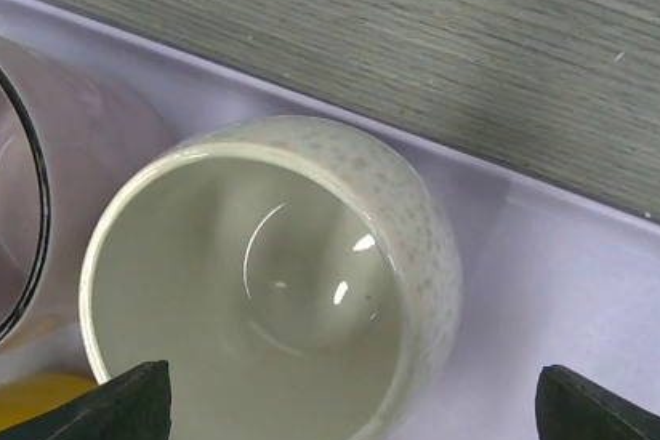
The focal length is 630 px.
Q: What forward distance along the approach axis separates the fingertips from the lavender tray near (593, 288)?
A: Around 56mm
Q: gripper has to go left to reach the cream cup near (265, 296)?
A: Yes
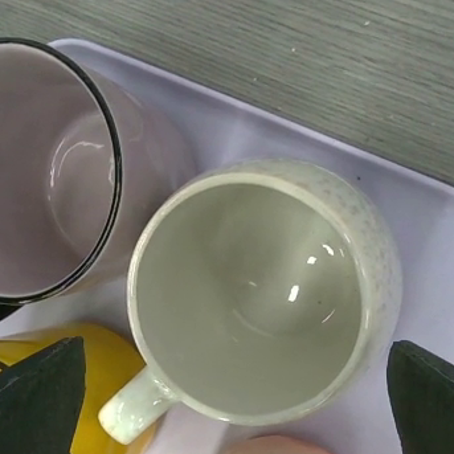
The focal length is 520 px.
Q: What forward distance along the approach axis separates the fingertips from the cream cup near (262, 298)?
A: Around 69mm
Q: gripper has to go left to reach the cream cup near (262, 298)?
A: No
